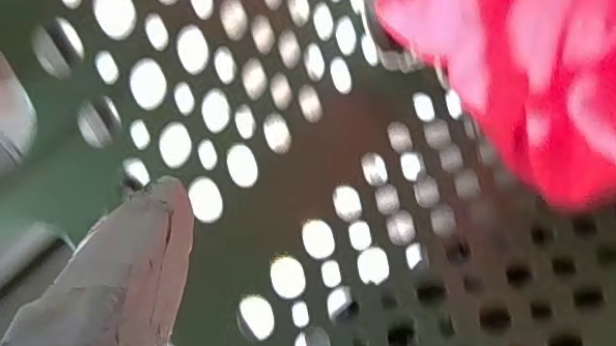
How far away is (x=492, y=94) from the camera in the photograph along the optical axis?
0.280m

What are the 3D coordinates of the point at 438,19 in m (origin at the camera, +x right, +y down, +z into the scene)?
(0.056, -0.066, 0.287)

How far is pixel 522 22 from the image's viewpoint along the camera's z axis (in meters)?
0.248

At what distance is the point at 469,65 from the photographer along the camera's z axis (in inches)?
11.09

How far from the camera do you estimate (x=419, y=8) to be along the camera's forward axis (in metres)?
0.296

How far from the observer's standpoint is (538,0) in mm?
238

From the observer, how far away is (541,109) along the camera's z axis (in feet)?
0.862

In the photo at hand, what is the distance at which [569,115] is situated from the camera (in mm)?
257

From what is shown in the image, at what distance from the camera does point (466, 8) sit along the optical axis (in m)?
0.263

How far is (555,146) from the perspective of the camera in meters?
0.268
